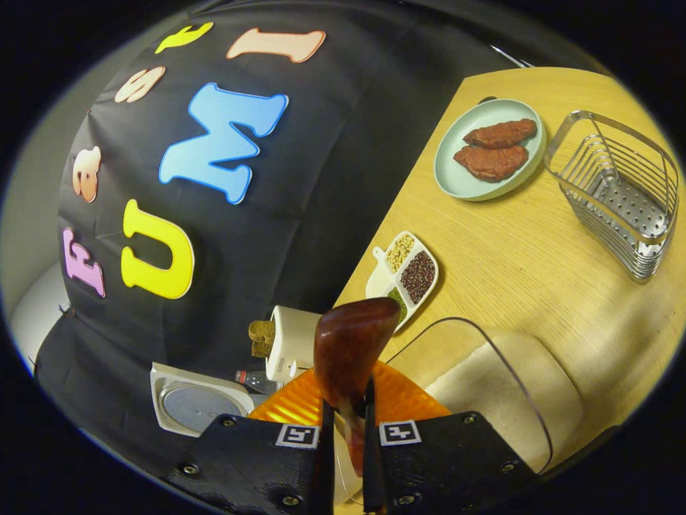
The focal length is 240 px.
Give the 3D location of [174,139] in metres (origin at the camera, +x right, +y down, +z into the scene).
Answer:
(-0.479, -0.382, 0.455)

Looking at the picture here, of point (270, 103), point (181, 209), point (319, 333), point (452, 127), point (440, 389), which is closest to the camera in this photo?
point (319, 333)

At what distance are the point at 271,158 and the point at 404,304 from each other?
0.489 metres

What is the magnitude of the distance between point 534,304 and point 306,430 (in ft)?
0.704

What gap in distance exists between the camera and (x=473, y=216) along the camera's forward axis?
277mm

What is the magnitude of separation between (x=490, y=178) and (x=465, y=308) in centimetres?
18.3

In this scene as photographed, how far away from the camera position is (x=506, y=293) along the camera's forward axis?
197 mm

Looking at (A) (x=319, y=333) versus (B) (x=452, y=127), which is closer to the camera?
(A) (x=319, y=333)

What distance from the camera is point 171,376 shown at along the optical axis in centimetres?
30.3

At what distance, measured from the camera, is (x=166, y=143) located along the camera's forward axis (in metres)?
0.454

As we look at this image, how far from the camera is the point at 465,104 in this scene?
1.109 feet

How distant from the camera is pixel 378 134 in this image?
1.667 ft

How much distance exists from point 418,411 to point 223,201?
2.142 ft

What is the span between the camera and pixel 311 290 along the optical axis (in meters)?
0.704

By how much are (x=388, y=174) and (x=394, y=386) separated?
56.5 centimetres

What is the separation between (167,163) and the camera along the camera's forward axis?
48.3 cm

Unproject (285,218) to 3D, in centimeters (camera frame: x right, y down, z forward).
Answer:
(-15.2, -11.7, 60.6)

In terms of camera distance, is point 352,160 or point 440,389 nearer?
point 440,389

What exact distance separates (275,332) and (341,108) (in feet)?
1.909

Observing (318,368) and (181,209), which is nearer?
(318,368)

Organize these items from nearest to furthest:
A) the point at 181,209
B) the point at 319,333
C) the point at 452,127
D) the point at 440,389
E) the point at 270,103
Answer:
1. the point at 319,333
2. the point at 440,389
3. the point at 452,127
4. the point at 270,103
5. the point at 181,209

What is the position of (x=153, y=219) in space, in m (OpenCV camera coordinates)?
(-0.577, -0.133, 0.539)

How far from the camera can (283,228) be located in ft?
2.030
